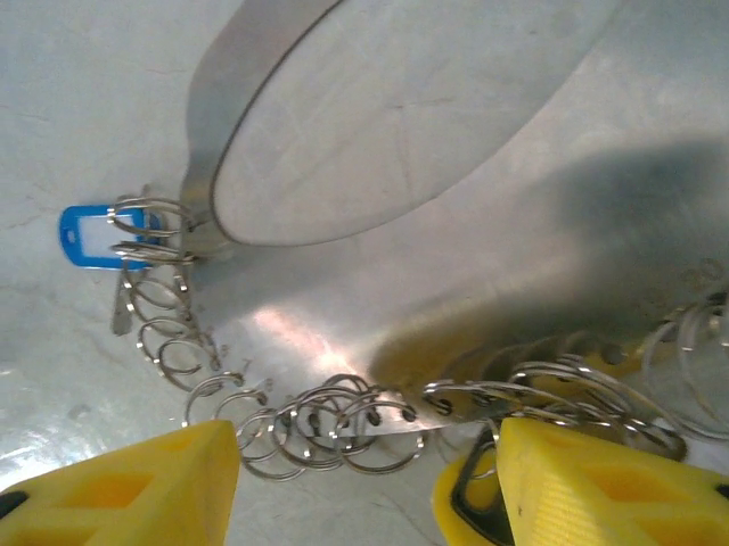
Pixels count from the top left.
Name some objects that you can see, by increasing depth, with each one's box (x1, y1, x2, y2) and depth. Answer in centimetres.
1. metal key ring: [677, 305, 726, 424], 8.4 cm
2. metal plate with handle: [182, 0, 729, 433], 8.7 cm
3. metal key ring: [641, 322, 729, 440], 8.7 cm
4. metal key ring: [508, 362, 633, 412], 9.1 cm
5. metal key ring: [331, 400, 427, 474], 12.2 cm
6. metal key ring: [293, 386, 378, 454], 12.3 cm
7. metal key ring: [270, 405, 343, 471], 12.6 cm
8. metal key ring: [241, 458, 306, 482], 13.5 cm
9. metal key ring: [213, 389, 268, 419], 13.5 cm
10. metal key ring: [236, 407, 279, 462], 13.5 cm
11. metal key ring: [181, 371, 244, 428], 13.8 cm
12. metal key ring: [107, 197, 195, 238], 14.2 cm
13. metal key ring: [156, 336, 221, 375], 14.4 cm
14. metal key ring: [123, 265, 189, 311], 14.4 cm
15. metal key ring: [129, 279, 193, 336], 14.5 cm
16. metal key ring: [137, 316, 196, 364], 14.6 cm
17. metal key ring: [110, 241, 196, 265], 14.6 cm
18. blue key tag: [58, 205, 148, 271], 15.7 cm

